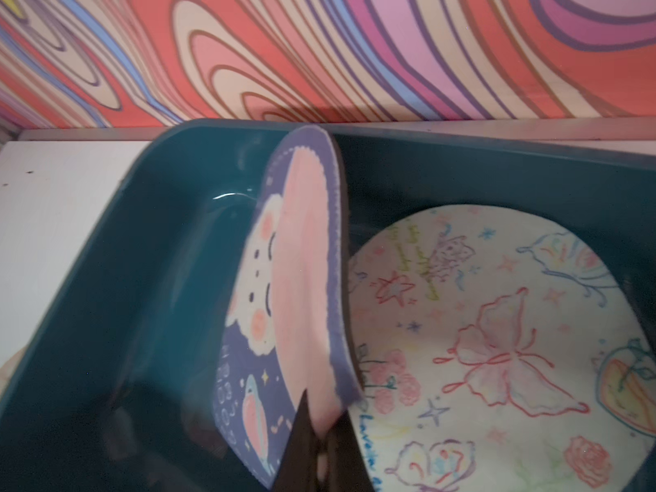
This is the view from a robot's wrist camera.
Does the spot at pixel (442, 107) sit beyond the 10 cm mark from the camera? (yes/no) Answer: yes
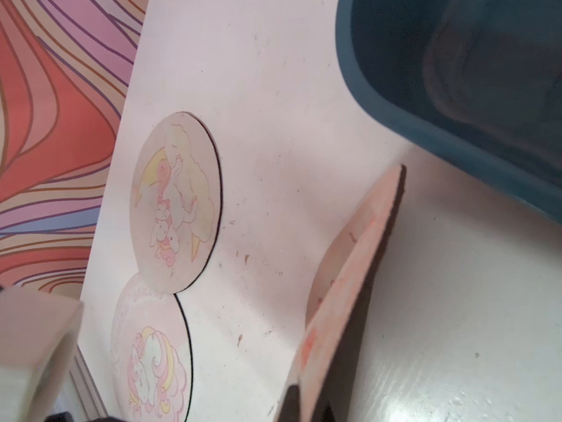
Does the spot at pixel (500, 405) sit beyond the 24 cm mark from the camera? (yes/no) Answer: no
